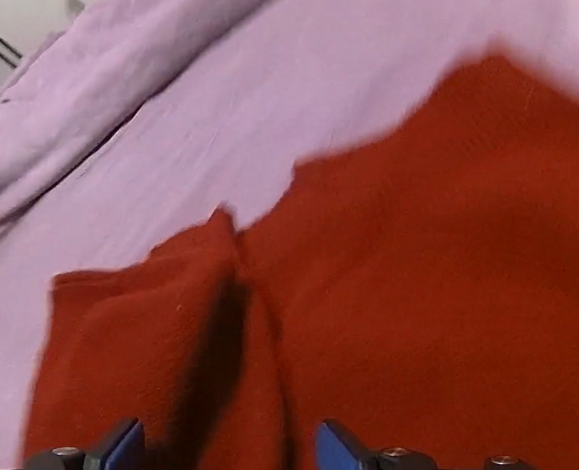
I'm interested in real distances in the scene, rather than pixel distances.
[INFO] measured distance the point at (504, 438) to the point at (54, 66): 0.89 m.
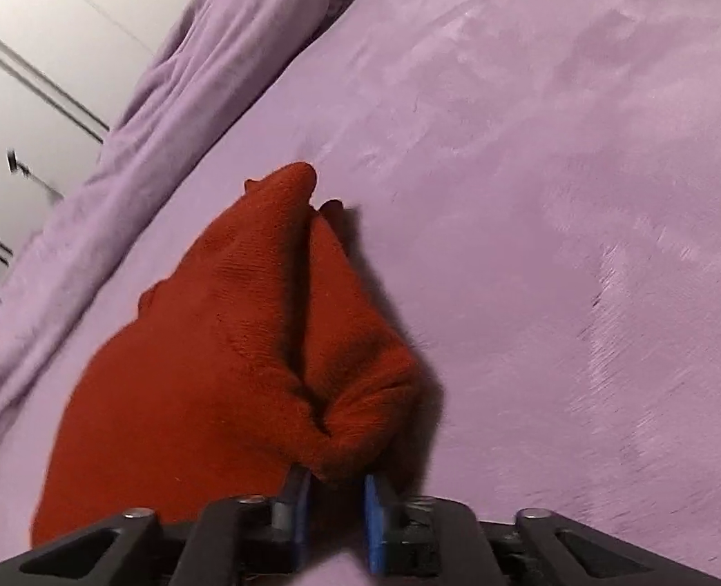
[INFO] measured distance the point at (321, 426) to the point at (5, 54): 2.28 m.
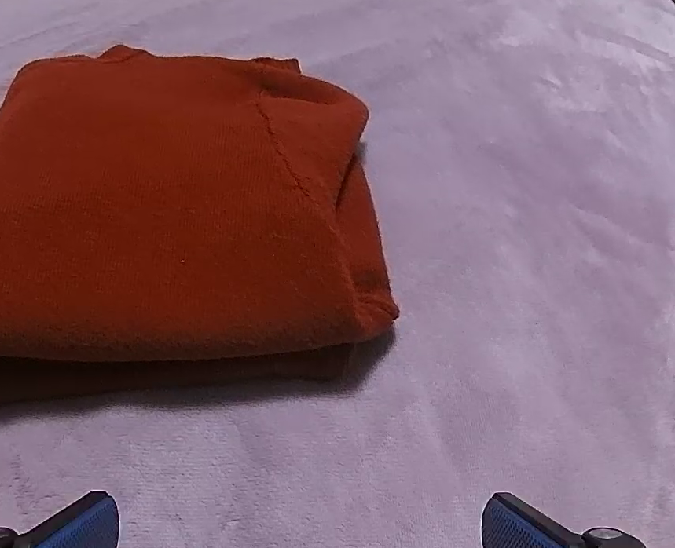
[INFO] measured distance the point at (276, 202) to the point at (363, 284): 0.05 m.
